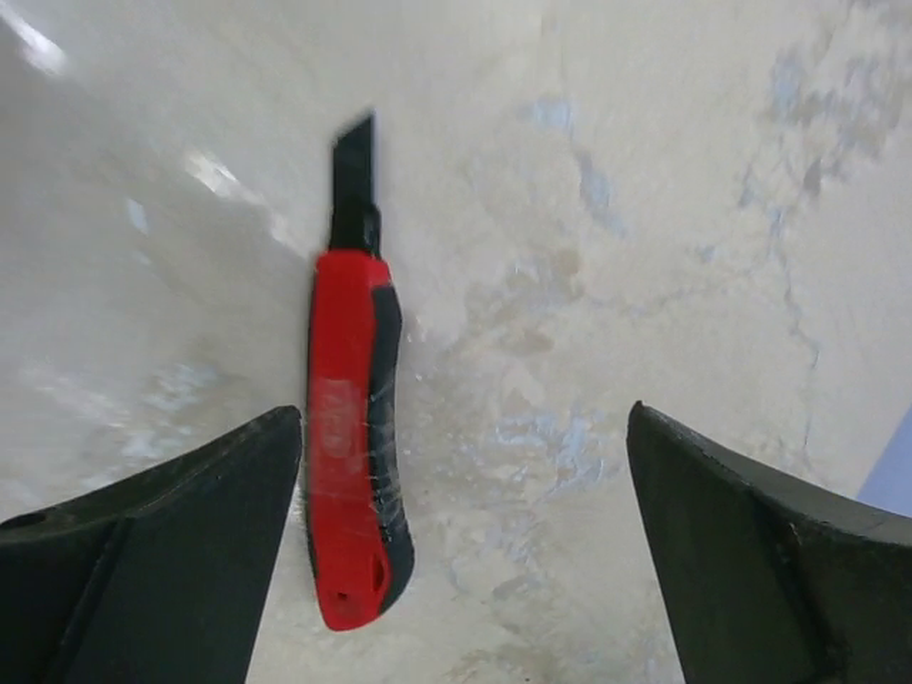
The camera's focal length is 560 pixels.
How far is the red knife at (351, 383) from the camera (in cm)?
21.4
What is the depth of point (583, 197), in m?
0.245
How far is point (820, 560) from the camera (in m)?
0.069
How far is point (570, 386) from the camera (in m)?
0.261
